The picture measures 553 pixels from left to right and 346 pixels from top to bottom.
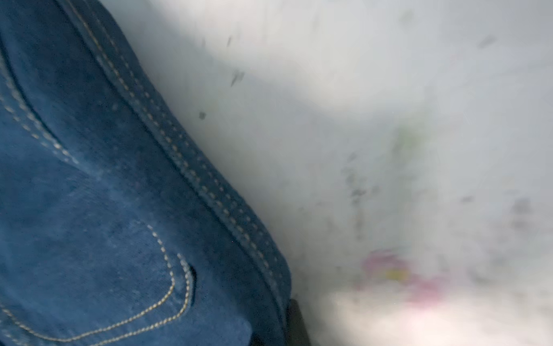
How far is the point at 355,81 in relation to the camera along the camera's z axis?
0.09m

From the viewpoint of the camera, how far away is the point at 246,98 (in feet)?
0.34

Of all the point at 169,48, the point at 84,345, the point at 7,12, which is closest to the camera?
the point at 7,12

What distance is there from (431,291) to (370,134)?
0.06 metres

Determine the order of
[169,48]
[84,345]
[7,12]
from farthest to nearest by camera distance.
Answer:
[84,345] > [169,48] > [7,12]

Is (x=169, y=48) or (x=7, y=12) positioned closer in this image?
(x=7, y=12)

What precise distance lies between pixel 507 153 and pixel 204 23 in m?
0.11

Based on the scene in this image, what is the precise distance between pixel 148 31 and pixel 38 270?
10.8 cm

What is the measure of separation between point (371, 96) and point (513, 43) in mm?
40

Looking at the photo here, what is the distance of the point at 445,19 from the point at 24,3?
0.12m

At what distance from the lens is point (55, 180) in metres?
0.10

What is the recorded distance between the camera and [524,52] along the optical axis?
0.08 meters

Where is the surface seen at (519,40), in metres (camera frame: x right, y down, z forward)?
(0.069, -0.036, 0.076)

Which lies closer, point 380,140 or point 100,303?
point 380,140

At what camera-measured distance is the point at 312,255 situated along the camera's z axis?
0.11 m

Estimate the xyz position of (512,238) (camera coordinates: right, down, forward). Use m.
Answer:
(0.074, 0.019, 0.087)

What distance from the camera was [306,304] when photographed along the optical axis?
0.369 feet

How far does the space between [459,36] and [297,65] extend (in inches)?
1.95

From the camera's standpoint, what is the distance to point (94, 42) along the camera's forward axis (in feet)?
0.29

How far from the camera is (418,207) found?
93 mm

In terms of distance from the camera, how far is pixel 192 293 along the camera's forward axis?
0.359ft

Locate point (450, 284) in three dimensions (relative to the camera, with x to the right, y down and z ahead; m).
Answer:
(0.059, 0.035, 0.095)

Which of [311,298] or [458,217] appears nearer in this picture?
[458,217]
